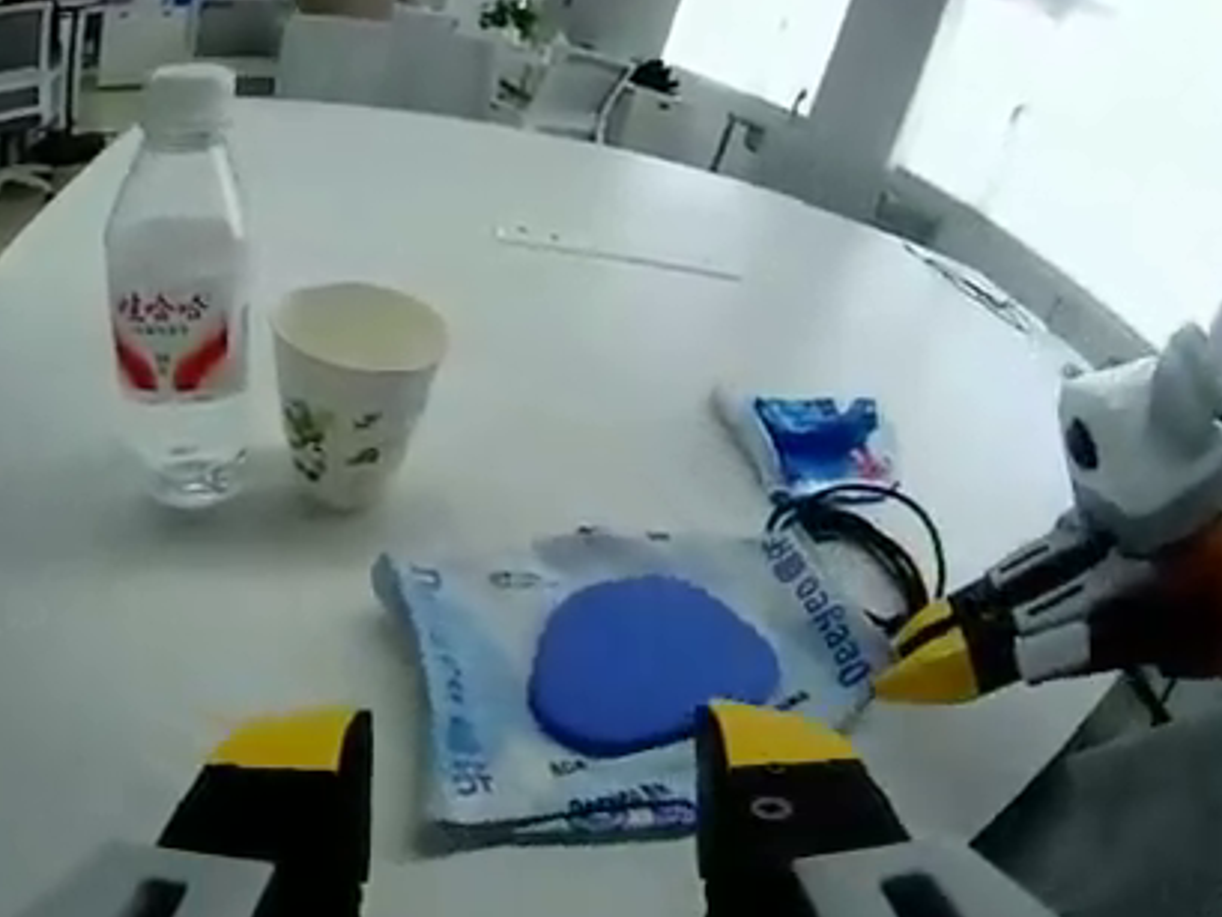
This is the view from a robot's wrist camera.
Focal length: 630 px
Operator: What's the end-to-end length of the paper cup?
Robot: 9.9 cm or so.
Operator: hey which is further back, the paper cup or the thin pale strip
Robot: That would be the thin pale strip.
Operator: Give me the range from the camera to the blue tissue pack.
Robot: Roughly 39.3 cm.
